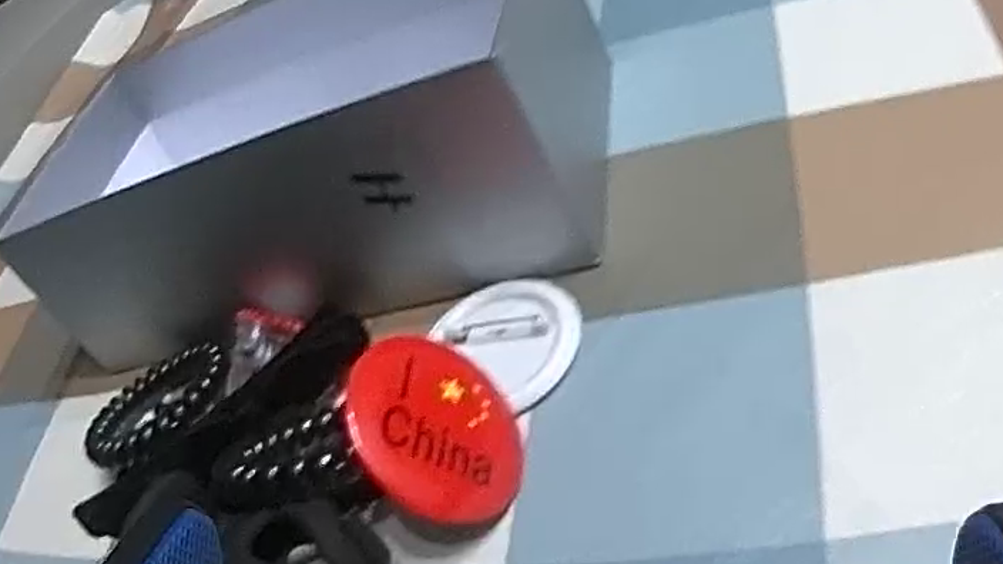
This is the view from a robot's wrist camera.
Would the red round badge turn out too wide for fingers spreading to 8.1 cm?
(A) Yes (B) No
(B)
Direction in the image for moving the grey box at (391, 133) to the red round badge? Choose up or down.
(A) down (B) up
(A)
